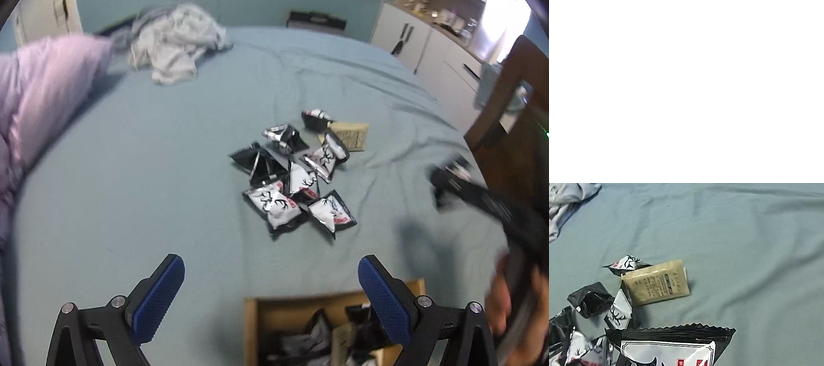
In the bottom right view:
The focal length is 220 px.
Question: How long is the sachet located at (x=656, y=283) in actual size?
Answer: 7.5 centimetres

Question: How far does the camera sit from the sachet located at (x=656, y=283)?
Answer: 25.8 centimetres

